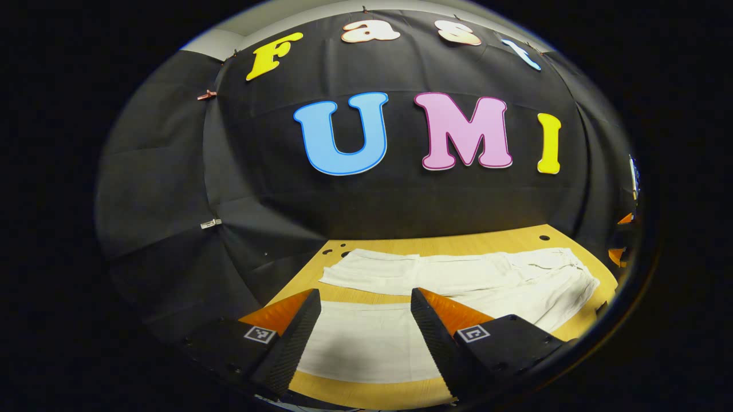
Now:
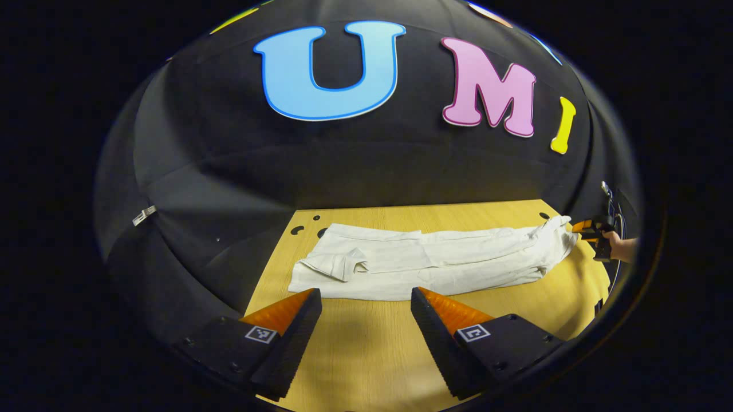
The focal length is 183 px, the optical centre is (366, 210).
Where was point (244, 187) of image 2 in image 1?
[291, 218]
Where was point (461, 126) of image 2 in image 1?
[439, 170]
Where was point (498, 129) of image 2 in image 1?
[473, 166]
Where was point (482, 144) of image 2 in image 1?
[462, 181]
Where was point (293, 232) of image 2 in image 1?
[324, 253]
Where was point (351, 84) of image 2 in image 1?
[358, 149]
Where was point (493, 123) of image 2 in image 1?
[468, 163]
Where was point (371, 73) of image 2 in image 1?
[370, 139]
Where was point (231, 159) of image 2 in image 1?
[283, 198]
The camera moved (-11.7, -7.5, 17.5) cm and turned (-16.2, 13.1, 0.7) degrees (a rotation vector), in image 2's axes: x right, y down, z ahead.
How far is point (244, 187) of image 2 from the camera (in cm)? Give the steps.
Same point in image 1: (291, 218)
Lens distortion: too large to triangulate
Estimated depth: about 47.3 cm
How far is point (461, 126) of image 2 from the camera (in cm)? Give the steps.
Same point in image 1: (439, 170)
Lens distortion: too large to triangulate
Estimated depth: about 36.1 cm
